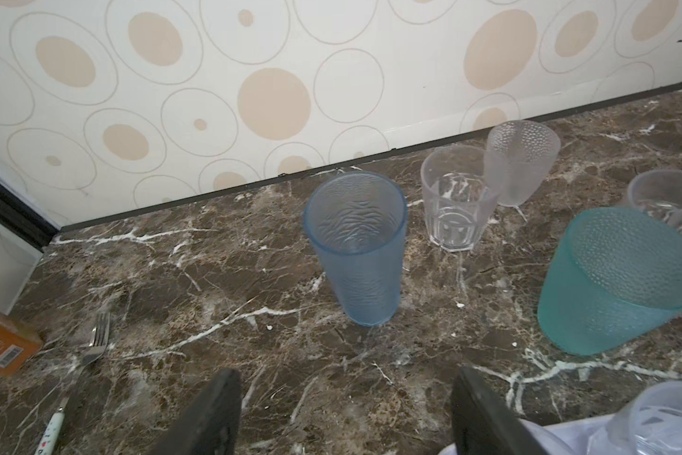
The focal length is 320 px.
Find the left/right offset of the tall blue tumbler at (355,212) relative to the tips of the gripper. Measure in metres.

right: 0.013 metres

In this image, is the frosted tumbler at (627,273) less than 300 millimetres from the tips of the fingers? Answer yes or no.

yes

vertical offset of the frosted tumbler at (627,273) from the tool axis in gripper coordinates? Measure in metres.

down: 0.044 metres

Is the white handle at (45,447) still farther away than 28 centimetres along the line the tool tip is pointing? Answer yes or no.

no

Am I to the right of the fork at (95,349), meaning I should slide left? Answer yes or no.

yes

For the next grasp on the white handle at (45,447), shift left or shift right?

left

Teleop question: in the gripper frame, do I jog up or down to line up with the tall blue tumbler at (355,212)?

down

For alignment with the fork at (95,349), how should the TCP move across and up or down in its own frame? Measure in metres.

left: 0.285 metres, then down: 0.214 metres

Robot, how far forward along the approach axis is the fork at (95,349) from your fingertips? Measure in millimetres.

200 millimetres

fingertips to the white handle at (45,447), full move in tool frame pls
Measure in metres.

left: 0.279 metres, then down: 0.233 metres, then forward: 0.113 metres

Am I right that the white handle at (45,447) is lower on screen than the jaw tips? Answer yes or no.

yes

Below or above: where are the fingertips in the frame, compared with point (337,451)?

above

